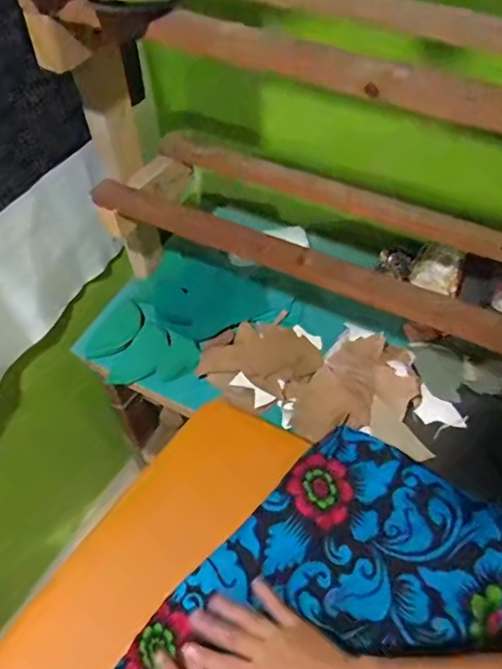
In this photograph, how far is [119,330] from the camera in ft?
2.90

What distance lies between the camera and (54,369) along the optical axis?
1.13m

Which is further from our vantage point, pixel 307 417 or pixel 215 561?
pixel 307 417

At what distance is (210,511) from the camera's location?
2.550 ft

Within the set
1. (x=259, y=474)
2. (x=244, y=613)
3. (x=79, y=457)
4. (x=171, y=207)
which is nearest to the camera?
(x=244, y=613)

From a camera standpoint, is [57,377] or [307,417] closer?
[307,417]

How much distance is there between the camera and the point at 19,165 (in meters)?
0.69

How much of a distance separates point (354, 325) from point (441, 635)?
486 millimetres

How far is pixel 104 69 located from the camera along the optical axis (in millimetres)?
665

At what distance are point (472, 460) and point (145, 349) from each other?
21.31 inches

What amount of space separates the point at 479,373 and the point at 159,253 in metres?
0.59

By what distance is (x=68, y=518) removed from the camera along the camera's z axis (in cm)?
120.8

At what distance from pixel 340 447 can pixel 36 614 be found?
1.522 feet

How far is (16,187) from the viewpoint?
2.301 ft

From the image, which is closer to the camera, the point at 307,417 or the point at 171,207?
the point at 171,207

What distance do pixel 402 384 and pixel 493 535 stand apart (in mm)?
269

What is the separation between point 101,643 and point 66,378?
0.60m

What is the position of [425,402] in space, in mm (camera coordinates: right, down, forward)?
(266, 104, 768)

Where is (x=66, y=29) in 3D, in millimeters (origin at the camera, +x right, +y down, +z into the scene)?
(-193, -319, 526)

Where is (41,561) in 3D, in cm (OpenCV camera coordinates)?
(-48.2, 52.1, 115.6)

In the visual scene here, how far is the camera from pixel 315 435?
77.1cm

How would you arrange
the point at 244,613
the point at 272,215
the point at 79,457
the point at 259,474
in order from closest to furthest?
the point at 244,613
the point at 259,474
the point at 272,215
the point at 79,457

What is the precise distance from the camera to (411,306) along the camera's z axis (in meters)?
0.59
